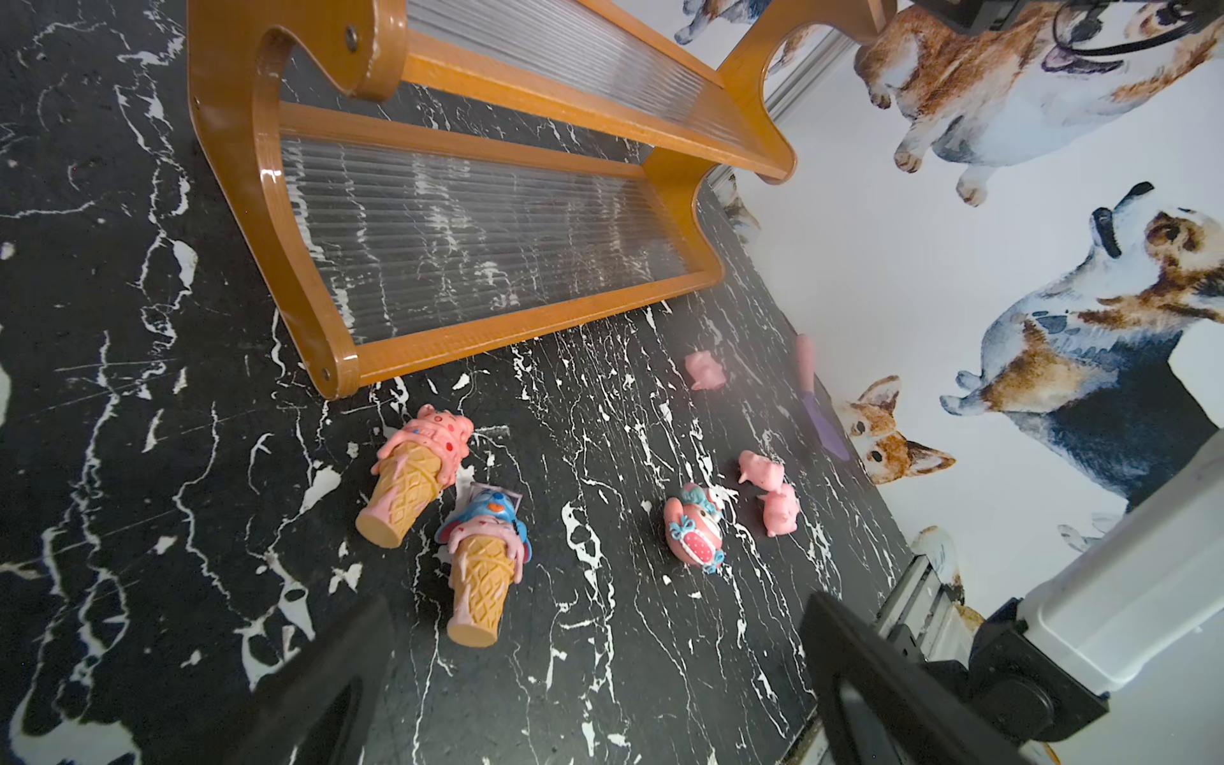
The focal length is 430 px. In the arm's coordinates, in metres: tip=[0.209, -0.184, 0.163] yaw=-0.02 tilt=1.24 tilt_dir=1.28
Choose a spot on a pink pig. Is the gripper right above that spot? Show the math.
Pink pig: pixel (762, 471)
Where the gripper would land: (384, 677)
Gap right in the picture ≈ 0.296 m
Gap up in the picture ≈ 0.171 m
Picture right, in the arm's axes = (cos(yaw), sin(yaw)) = (cos(-0.02), sin(-0.02)) = (1.000, -0.020)
Picture up, in the arm's axes = (-sin(yaw), cos(yaw)) = (0.020, 1.000)
Move = gap right × picture right + gap up × picture up = 0.296 × (1.000, -0.020) + 0.171 × (0.020, 1.000) = (0.299, 0.165) m
Target = tip + move = (0.209, -0.184) + (0.299, 0.165) = (0.508, -0.019) m
Distance to move = √(0.299² + 0.165²) = 0.342 m
Lined up (within 0.02 m)? 0.342 ≥ 0.02, so no
